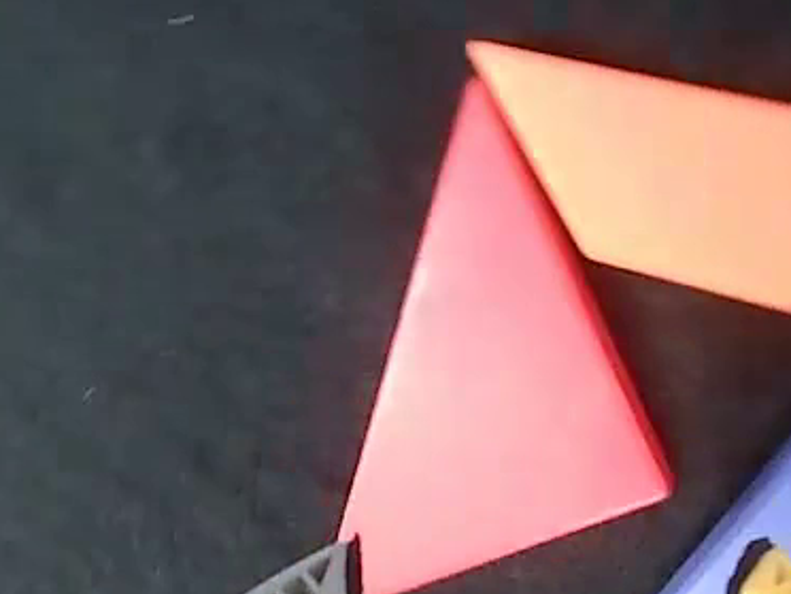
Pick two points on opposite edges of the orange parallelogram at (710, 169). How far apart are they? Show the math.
Physical size ~ 2.6 cm
Edges: (680, 283), (731, 92)
Size in the image = sqrt((731 - 680)**2 + (283 - 92)**2) = 198 px
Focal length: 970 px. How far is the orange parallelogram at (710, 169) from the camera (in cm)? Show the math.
Depth = focal length * physical size / size in the image = 970 * 2.6 / 198 = 12.7 cm
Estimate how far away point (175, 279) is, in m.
0.174
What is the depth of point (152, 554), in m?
0.192
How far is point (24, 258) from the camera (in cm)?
18.6
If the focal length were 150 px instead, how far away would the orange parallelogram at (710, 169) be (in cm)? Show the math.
Depth = focal length * physical size / size in the image = 150 * 2.6 / 198 = 2.0 cm
